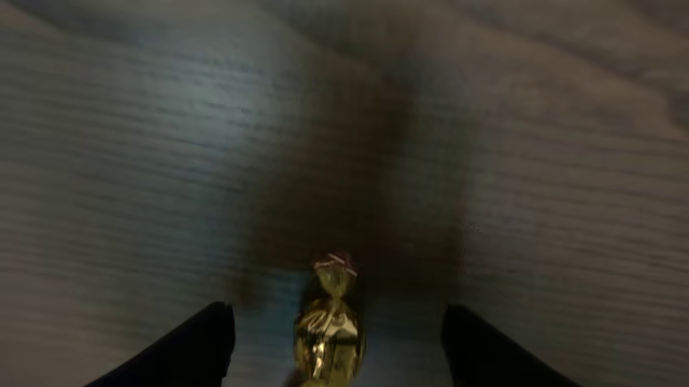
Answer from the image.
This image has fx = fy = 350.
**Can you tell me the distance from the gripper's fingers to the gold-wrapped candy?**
13 mm

